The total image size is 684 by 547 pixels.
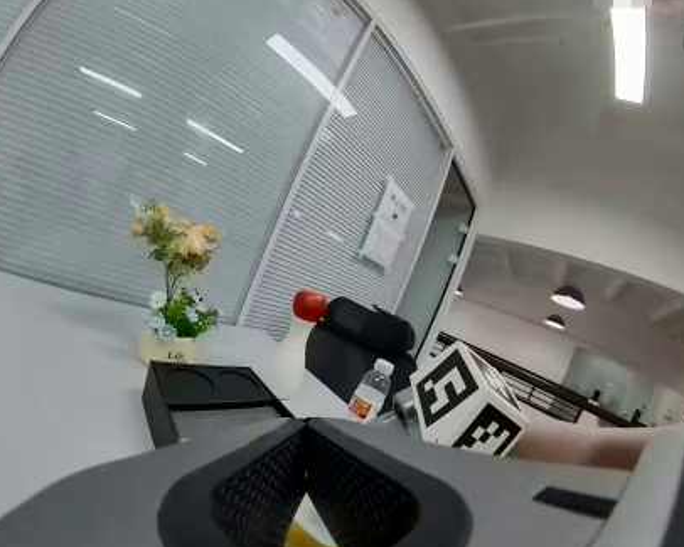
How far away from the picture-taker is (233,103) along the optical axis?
2.480 ft

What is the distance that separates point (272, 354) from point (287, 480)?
80.5 centimetres

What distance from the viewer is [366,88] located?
3.822 feet

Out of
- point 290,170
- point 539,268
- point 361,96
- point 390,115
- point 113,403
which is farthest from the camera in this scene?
point 539,268

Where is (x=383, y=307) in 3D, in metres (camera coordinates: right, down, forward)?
(0.283, 0.228, 1.725)

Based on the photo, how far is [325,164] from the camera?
1108 mm

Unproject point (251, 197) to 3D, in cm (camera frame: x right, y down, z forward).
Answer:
(-33.4, -29.1, 90.2)

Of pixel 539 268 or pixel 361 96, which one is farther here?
pixel 539 268

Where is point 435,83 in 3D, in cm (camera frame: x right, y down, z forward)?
(68.1, -132.6, 153.9)

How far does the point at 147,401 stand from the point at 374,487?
42.2cm

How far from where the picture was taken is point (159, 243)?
43.1 centimetres

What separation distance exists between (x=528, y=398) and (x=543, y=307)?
4.908 feet

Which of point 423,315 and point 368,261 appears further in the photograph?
point 423,315

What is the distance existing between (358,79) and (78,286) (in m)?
1.47

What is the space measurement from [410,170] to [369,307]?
0.91 m

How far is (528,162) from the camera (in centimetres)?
249.9

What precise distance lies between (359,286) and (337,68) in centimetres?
114.5

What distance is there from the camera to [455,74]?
171.1 cm

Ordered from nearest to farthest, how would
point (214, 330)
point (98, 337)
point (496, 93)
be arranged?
point (98, 337), point (214, 330), point (496, 93)

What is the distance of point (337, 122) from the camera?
1.09 meters

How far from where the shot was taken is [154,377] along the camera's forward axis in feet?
0.99

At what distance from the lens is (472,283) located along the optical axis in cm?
445.8

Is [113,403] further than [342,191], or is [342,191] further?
[342,191]
